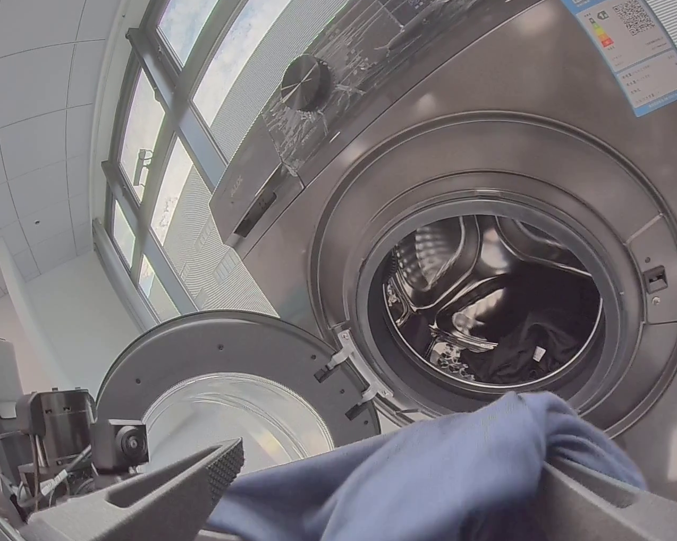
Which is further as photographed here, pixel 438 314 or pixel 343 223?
pixel 438 314

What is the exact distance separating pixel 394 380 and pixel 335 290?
160 mm

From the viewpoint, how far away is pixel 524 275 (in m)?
0.472

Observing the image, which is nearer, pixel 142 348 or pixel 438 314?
pixel 142 348

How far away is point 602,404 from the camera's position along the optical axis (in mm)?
206

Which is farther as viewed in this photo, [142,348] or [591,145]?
[142,348]

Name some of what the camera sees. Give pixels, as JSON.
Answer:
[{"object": "garment", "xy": [419, 513]}]

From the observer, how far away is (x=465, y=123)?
8.14 inches

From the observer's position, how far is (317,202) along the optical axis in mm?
325

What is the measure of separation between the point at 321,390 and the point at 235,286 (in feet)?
5.638

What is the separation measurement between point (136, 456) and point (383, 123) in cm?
32.3

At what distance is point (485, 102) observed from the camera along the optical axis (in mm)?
189

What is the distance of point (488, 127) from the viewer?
0.199 metres

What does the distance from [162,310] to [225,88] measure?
2680 millimetres

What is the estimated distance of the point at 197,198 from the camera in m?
1.777

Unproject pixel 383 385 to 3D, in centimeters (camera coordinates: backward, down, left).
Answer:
(-40.0, 17.8, -6.8)

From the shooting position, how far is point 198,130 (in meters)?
1.492

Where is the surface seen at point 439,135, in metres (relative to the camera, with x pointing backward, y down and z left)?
(-0.224, -0.123, -0.087)
